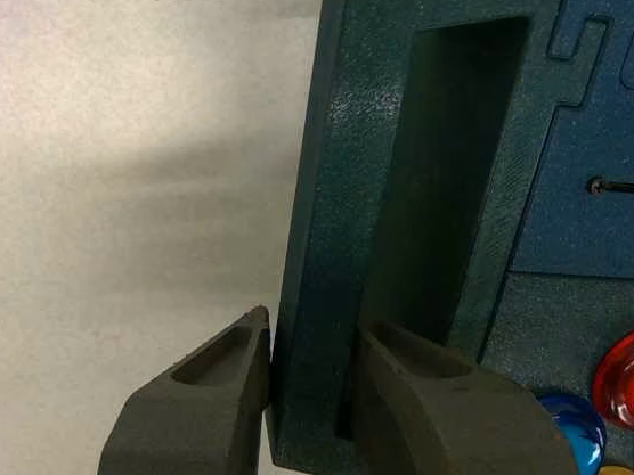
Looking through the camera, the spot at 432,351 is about 10.1 centimetres away.
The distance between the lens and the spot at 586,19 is 9.6 centimetres.
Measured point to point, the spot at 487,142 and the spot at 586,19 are 2.7 centimetres apart.
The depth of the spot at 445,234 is 11.7 centimetres.
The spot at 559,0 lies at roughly 9.3 centimetres from the camera.
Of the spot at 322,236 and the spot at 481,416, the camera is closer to the spot at 481,416.
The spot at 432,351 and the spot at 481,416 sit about 2.4 centimetres from each other.
